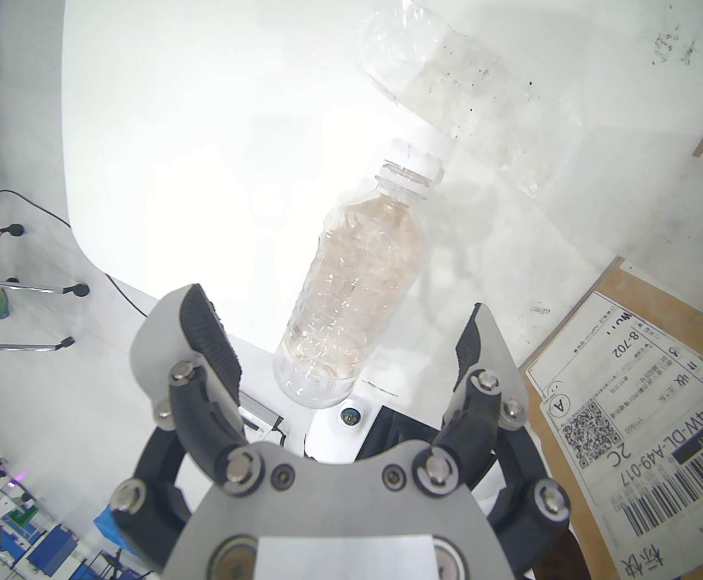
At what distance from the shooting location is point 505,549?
5.2cm

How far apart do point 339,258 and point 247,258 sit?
0.104m

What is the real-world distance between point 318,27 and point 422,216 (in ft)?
0.425

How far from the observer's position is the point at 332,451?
0.733 m

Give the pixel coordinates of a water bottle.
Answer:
(357, 285)

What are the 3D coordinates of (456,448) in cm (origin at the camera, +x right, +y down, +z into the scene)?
(3.0, 4.0, 6.6)

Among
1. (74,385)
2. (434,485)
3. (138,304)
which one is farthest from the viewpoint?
(74,385)

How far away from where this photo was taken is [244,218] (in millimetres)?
208

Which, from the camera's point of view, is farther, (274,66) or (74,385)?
(74,385)

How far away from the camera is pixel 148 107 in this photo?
187 millimetres

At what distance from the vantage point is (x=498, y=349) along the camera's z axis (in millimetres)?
100

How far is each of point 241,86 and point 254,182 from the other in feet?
0.199

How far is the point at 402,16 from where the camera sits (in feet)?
0.445

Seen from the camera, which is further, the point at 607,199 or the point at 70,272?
the point at 70,272

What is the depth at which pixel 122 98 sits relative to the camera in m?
0.187

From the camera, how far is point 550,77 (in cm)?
13.2

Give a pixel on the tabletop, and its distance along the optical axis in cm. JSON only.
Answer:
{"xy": [192, 137], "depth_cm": 19.0}

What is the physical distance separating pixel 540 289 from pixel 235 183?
236mm

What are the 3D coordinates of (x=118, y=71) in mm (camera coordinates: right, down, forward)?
(-170, -167, 179)
